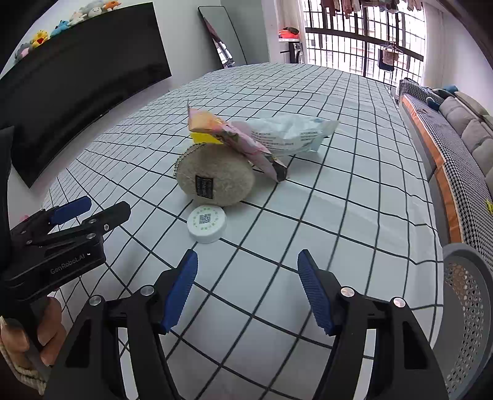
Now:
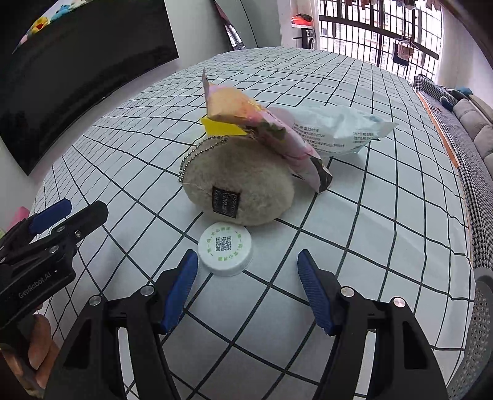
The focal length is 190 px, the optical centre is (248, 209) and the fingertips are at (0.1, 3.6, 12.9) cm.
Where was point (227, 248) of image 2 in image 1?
[207, 221]
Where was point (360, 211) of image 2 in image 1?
[312, 193]
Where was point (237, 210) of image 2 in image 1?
[212, 191]
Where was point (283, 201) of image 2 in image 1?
[245, 185]
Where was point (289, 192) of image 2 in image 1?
[249, 179]
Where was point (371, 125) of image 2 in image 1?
[316, 126]
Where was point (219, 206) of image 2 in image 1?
[201, 190]
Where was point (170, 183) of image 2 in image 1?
[168, 183]
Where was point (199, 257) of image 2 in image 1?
[187, 232]
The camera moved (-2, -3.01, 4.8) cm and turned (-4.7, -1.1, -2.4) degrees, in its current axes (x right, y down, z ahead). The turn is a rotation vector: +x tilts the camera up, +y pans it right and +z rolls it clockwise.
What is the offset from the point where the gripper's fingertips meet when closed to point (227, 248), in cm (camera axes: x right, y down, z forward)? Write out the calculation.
In image 1: (207, 221)
Lens distortion: small
With the camera's turn undone = (207, 221) rotated by (4.7, 1.1, 2.4) degrees = (211, 204)
Parallax in y = 204 − 248 = -44 px
Pixels from centre = 204 − 209 = -5 px
Depth = (focal length × move down − pixels from centre × move ahead) ÷ parallax = (190 × (-3.01) − (-5) × 4.8) ÷ (-44) = (-571.9 − (-24)) ÷ (-44) = -547.9 ÷ (-44) = 12.5 cm
Right of the camera = (x − centre x) × depth ÷ focal length = (227 − 248) × 12.5 ÷ 190 = -1.4 cm
Down from the camera = (y − centre y) × depth ÷ focal length = (248 − 209) × 12.5 ÷ 190 = 2.6 cm
Offset = (right, down, depth) − fingertips = (-1.4, 2.6, 12.5) − (0.1, 3.6, 12.9) = (-1.5, -1.0, -0.4) cm
If I closed now, would that point be between the fingertips? maybe
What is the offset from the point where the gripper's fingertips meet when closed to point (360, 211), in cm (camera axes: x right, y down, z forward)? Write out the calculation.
In image 1: (312, 193)
Lens distortion: too large to triangulate
Depth by eye ≈ 13.8 cm
Right of the camera ≈ 9.3 cm
Down from the camera ≈ 0.1 cm
Offset = (right, down, depth) − fingertips = (9.3, 0.1, 13.8) − (0.1, 3.6, 12.9) = (9.2, -3.5, 0.9) cm
If I closed now, would that point be between the fingertips? no
